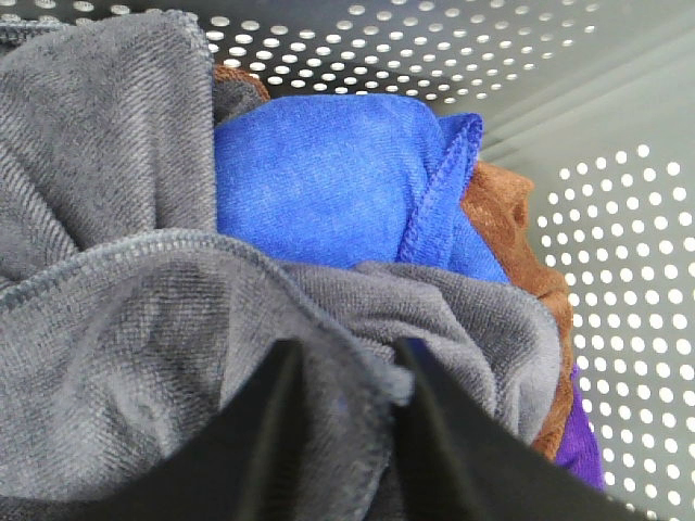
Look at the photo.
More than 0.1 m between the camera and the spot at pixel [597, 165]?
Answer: Yes.
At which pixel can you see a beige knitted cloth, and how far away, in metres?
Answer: I don't see the beige knitted cloth anywhere in the frame.
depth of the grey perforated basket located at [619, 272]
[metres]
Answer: It's about 0.243 m away.
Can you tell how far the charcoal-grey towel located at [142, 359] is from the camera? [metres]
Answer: Roughly 0.127 m from the viewpoint.
